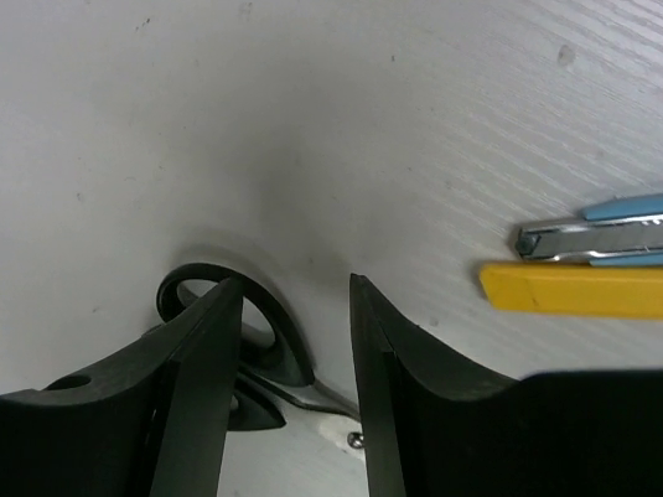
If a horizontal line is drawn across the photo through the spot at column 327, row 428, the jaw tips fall above it.
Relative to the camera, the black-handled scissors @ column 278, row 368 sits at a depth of 17 centimeters.
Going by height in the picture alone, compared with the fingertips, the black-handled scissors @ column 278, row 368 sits lower.
